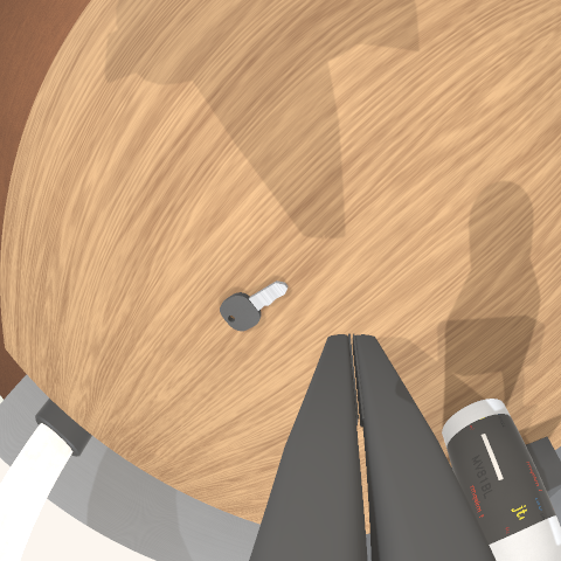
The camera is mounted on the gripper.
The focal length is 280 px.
aim check on the key, tolerance 2 cm
A. No B. Yes
Answer: A.
In which lateral direction, left or right, does the bottle sit relative to the gripper?
A. left B. right
Answer: B.
How far left/right must the TCP travel to sit in line with the spot at pixel 403,278?
A. right: 2.7 cm B. left: 2.7 cm
Answer: A.
In the end effector's frame, what displacement reaches the spot at pixel 239,40?
A. left: 4.6 cm, then up: 11.5 cm, then forward: 3.9 cm B. right: 4.6 cm, then down: 11.5 cm, then forward: 3.9 cm C. right: 4.6 cm, then up: 11.5 cm, then forward: 3.9 cm D. left: 4.6 cm, then down: 11.5 cm, then forward: 3.9 cm
Answer: A.
How much should the claw move across and up or down to aim at the spot at pixel 268,1?
A. left: 3.4 cm, then down: 13.4 cm B. right: 3.4 cm, then up: 13.4 cm C. left: 3.4 cm, then up: 13.4 cm D. right: 3.4 cm, then down: 13.4 cm
Answer: C.
How far in front of the end effector tip, along its axis, is the key?
A. 3.0 cm B. 1.9 cm
Answer: A.
